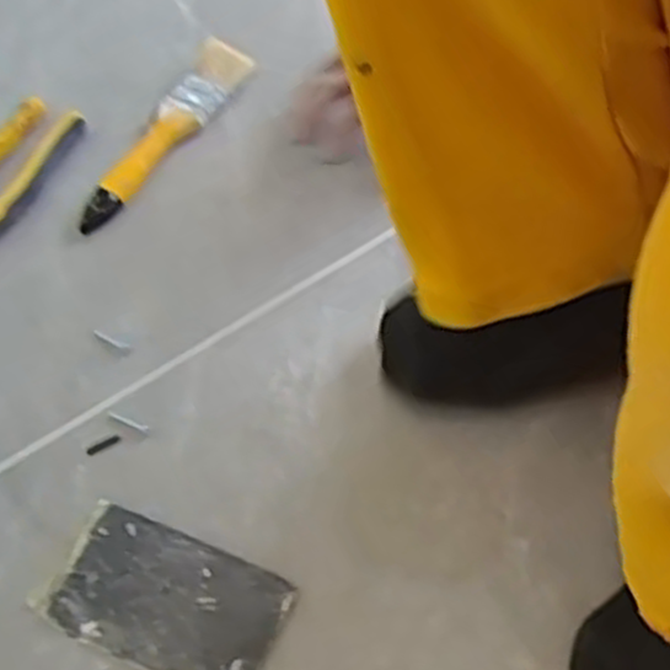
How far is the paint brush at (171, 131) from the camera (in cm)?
66.6
